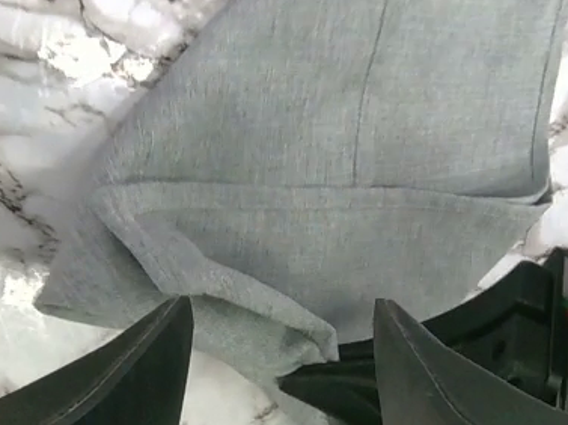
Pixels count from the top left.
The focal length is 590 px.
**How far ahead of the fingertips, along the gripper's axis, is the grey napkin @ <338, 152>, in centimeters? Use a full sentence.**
The grey napkin @ <338, 152> lies ahead of the gripper tips, along the gripper axis, by 12.7 centimeters.

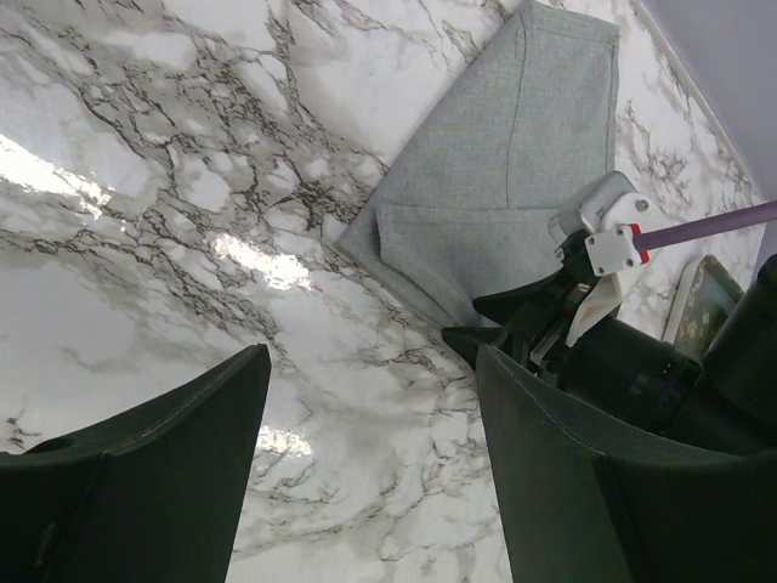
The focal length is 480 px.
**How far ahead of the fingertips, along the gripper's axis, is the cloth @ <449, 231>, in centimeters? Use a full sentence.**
The cloth @ <449, 231> lies ahead of the gripper tips, along the gripper axis, by 18.6 centimeters.

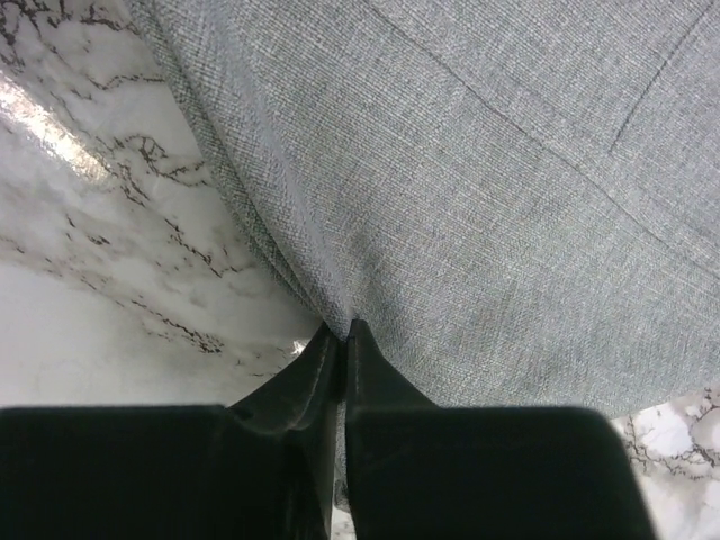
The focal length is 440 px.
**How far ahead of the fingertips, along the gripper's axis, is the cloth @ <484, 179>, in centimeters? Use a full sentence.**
The cloth @ <484, 179> lies ahead of the gripper tips, along the gripper axis, by 3.4 centimeters.

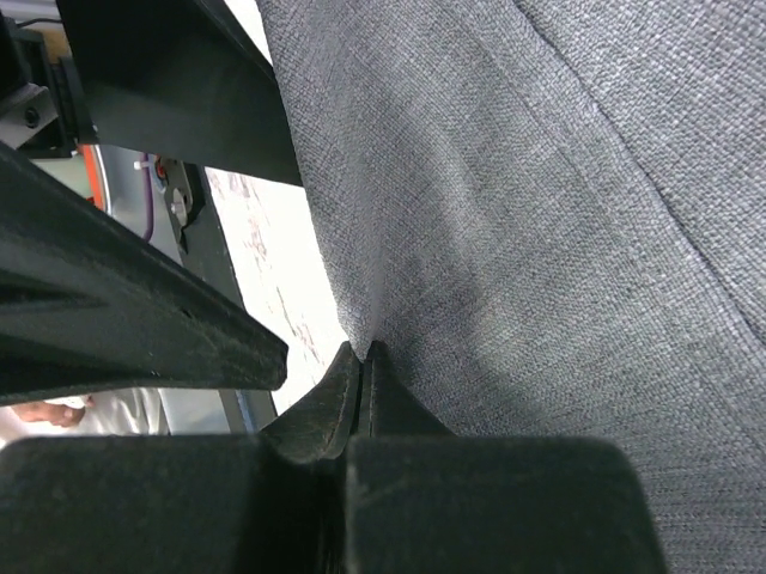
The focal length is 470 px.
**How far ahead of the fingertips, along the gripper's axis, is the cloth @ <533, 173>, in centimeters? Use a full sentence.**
The cloth @ <533, 173> lies ahead of the gripper tips, along the gripper axis, by 0.8 centimeters.

